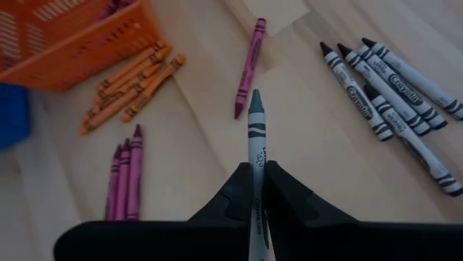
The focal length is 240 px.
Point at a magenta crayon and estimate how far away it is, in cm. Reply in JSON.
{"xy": [259, 31], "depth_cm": 20.5}
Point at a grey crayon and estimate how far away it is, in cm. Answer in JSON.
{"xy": [428, 87], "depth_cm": 16.5}
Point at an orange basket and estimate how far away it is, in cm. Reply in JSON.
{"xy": [60, 46], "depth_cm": 19.0}
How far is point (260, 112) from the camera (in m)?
0.110
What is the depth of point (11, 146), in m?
0.245
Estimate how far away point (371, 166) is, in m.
0.169
